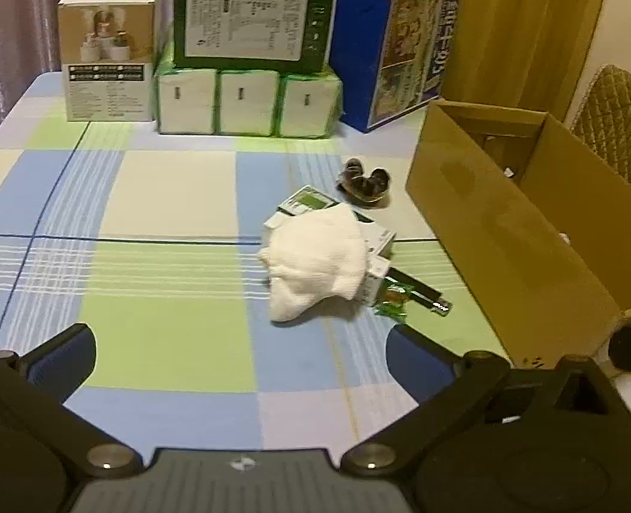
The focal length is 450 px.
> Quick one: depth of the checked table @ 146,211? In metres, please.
0.463 m or so.
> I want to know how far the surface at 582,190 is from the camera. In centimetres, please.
That's 52.1 cm.
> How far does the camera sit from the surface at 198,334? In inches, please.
About 14.3 in from the camera.
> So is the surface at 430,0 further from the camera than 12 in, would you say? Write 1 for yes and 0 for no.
1
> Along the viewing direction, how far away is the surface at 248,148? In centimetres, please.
Close to 59.0 cm.
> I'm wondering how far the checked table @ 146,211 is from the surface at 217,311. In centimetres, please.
Close to 15.9 cm.
